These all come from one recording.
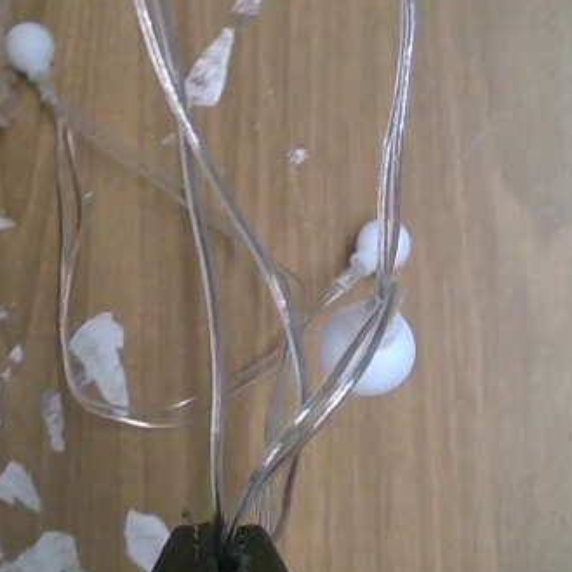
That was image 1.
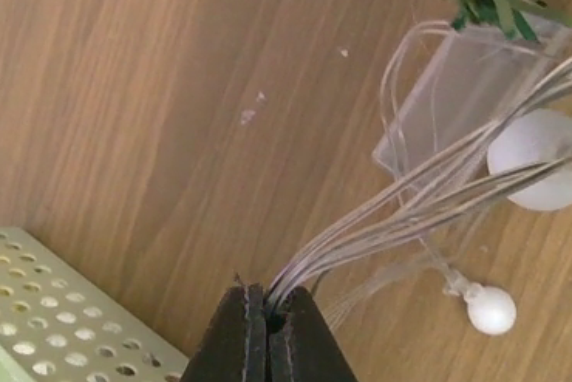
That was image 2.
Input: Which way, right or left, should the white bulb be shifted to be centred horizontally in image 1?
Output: Right.
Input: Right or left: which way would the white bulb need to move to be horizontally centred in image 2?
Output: Left.
